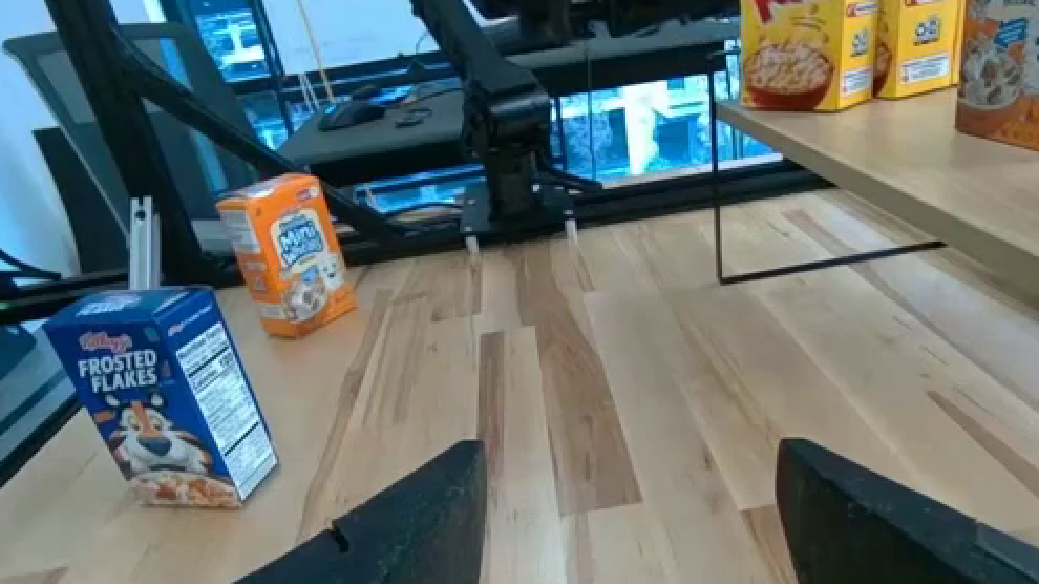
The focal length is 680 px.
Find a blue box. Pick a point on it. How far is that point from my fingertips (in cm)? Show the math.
Where the fingertips would meet: at (642, 465), depth ≈ 10.9 cm
Blue box: at (145, 347), depth ≈ 34.3 cm
Ahead = object depth - fingertip depth = 34.3 - 10.9 = 23.4 cm
Right of the fingertips ≈ -22.9 cm
Down from the fingertips ≈ -1.9 cm
Straight-line distance = √(ahead² + right² + down²) = √(23.4² + (-22.9)² + (-1.9)²) = 32.8 cm
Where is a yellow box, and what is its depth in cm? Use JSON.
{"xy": [924, 15], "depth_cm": 40.6}
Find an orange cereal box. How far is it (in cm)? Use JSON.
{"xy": [807, 9], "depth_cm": 40.9}
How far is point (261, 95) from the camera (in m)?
3.442
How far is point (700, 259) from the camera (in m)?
0.629
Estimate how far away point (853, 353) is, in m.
0.450
